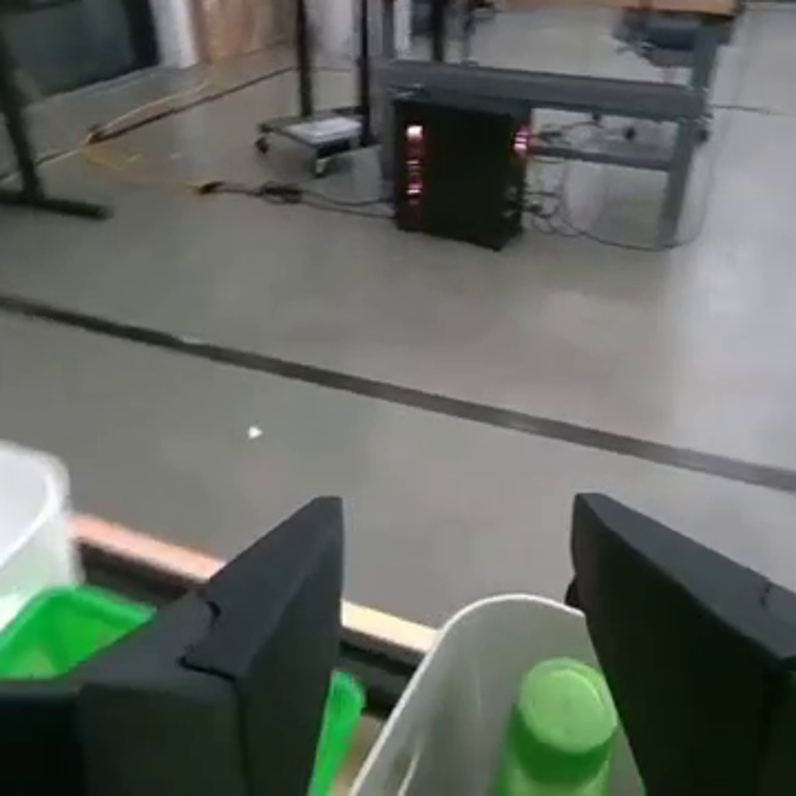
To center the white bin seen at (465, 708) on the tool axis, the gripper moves 0.3 inches right and 3.8 inches down.
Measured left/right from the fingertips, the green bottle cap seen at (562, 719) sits 0.9 inches right.
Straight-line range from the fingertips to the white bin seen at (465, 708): 4.6 inches.
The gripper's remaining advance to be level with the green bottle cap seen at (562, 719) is 0.9 inches.
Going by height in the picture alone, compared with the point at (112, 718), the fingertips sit higher.
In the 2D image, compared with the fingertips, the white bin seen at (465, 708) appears lower.
